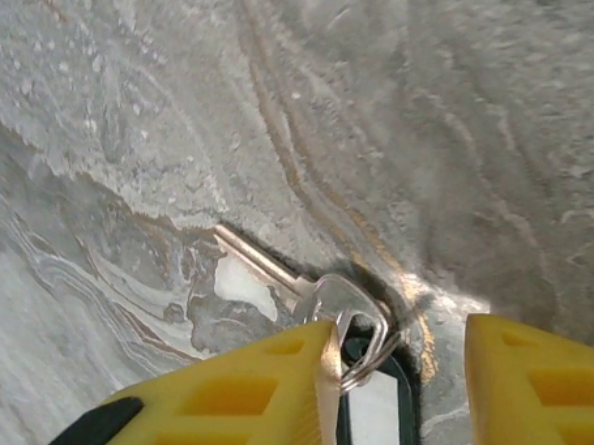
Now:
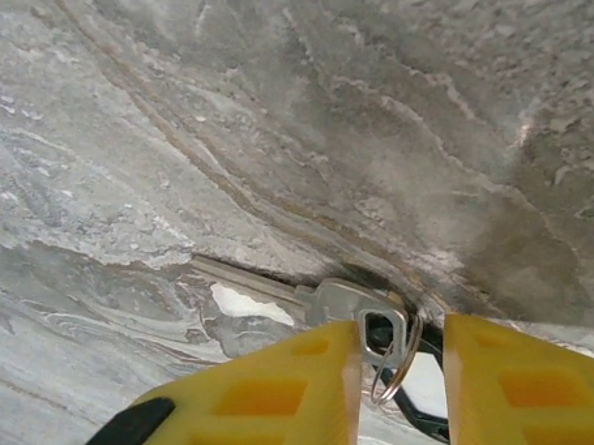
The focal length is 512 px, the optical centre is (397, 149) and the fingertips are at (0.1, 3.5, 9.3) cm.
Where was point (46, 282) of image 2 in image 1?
[65, 219]
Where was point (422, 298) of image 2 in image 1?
[408, 317]
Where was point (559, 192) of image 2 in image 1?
[560, 233]
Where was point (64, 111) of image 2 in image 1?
[187, 62]
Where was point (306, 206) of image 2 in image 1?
[344, 196]
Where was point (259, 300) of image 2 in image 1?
[260, 283]
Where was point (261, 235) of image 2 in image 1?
[292, 216]
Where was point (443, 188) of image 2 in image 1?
[467, 207]
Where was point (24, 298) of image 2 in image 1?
[33, 231]
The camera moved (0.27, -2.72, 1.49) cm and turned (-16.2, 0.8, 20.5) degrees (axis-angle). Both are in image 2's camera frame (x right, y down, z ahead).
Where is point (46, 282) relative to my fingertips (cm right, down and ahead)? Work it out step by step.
In image 1: (65, 219)
Lens distortion: small
Without the rotation = (65, 219) rotated by (16.2, -0.8, -20.5) degrees = (84, 188)
Parallax in y = 188 − 282 = -94 px
Pixels from centre = 188 − 149 = 39 px
Depth = (focal length × move down − pixels from centre × move ahead) ÷ parallax = (512 × (-2.72) − 39 × 1.49) ÷ (-94) = (-1392.64 − 58.11) ÷ (-94) = -1450.75 ÷ (-94) = 15.4 cm
Right of the camera ≈ -10.7 cm
Down from the camera ≈ 4.1 cm
From the fingertips = (right, down, depth) − fingertips = (-10.7, 4.1, 15.4) − (0.1, 3.5, 9.3) = (-10.8, 0.6, 6.1) cm
Would the fingertips close on that exact spot? no
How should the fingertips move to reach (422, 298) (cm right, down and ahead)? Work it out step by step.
In image 1: (408, 317)
Lens distortion: small
Without the rotation = (408, 317) rotated by (16.2, -0.8, -20.5) degrees = (431, 157)
Parallax in y = 157 − 298 = -141 px
Pixels from centre = 157 − 149 = 8 px
Depth = (focal length × move down − pixels from centre × move ahead) ÷ parallax = (512 × (-2.72) − 8 × 1.49) ÷ (-141) = (-1392.64 − 11.92) ÷ (-141) = -1404.56 ÷ (-141) = 10.0 cm
Right of the camera = (x − centre x) × depth ÷ focal length = (422 − 397) × 10.0 ÷ 512 = 0.5 cm
Down from the camera = (y − centre y) × depth ÷ focal length = (298 − 149) × 10.0 ÷ 512 = 2.9 cm
From the fingertips = (right, down, depth) − fingertips = (0.5, 2.9, 10.0) − (0.1, 3.5, 9.3) = (0.4, -0.6, 0.7) cm
Would the fingertips close on that exact spot? maybe
